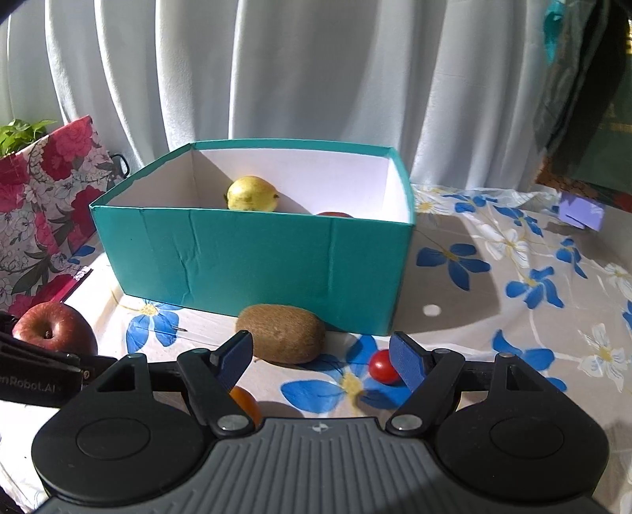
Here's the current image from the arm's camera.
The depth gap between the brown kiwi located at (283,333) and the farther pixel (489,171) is 285 mm.
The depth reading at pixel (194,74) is 395 mm.
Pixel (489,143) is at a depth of 450 mm.
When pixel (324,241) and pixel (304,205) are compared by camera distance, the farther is pixel (304,205).
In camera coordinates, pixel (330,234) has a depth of 192 mm.
